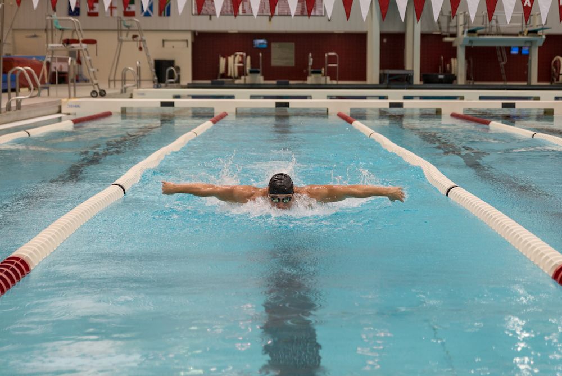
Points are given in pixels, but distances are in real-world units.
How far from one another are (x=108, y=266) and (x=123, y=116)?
921cm

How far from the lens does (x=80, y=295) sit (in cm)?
279

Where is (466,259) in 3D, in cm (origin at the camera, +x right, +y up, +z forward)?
(93, -36, 333)

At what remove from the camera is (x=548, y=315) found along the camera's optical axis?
254 cm

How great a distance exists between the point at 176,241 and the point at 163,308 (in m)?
1.09

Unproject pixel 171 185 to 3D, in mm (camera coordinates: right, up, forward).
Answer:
(-704, 18, 4285)

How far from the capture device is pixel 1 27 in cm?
844

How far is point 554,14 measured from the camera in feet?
68.2

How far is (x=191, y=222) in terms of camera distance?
4.10 m

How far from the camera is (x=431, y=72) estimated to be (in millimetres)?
21875

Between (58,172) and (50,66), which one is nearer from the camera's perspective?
(58,172)

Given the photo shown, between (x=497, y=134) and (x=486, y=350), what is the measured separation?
296 inches

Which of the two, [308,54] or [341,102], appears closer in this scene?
[341,102]

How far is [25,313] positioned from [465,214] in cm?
283

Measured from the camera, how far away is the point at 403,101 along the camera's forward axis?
1255cm

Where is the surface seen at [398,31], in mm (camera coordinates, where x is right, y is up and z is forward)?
(3731, 4950, 21094)

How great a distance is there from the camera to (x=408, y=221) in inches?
165

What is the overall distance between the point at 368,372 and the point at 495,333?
1.86 ft

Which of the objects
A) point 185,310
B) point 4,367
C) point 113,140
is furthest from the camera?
point 113,140

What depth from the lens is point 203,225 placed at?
13.3 ft

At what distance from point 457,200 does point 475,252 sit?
1.29 m

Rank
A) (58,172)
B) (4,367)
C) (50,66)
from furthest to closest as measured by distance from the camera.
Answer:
(50,66), (58,172), (4,367)

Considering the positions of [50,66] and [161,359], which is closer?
[161,359]
